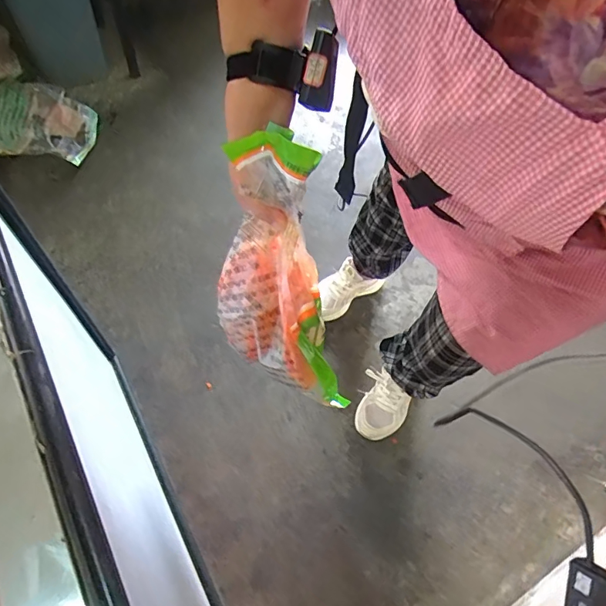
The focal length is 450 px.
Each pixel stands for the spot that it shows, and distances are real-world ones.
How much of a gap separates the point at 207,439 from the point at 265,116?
0.754m

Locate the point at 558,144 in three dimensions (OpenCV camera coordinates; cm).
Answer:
(13.2, -8.2, 23.1)

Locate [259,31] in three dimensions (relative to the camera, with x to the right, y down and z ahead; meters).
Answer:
(-0.041, -0.255, 0.423)

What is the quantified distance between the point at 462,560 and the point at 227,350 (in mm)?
687

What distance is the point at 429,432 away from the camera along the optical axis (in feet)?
3.387

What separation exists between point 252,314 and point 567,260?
364mm

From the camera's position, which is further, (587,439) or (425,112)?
(587,439)

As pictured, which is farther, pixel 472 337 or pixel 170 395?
pixel 170 395

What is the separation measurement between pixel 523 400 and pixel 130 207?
1.206 m

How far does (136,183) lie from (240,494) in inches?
38.24

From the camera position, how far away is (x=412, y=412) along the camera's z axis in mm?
1048

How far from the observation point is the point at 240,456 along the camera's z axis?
0.995 metres

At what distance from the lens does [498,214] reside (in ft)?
1.000

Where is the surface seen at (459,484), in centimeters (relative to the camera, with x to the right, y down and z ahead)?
(34.7, 40.3, 99.8)

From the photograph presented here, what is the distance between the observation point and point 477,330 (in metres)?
0.606

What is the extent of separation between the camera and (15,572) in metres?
0.249

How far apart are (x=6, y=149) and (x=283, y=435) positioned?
1.202m

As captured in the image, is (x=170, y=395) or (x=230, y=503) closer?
(x=230, y=503)

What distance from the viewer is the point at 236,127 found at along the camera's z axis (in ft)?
1.483

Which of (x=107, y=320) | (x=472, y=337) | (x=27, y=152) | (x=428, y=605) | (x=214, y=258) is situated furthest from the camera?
(x=27, y=152)

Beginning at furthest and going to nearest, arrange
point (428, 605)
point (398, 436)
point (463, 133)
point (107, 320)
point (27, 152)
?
point (27, 152) > point (107, 320) > point (398, 436) > point (428, 605) > point (463, 133)

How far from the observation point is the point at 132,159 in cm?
143.6

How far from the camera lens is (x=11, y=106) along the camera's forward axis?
142.0 centimetres
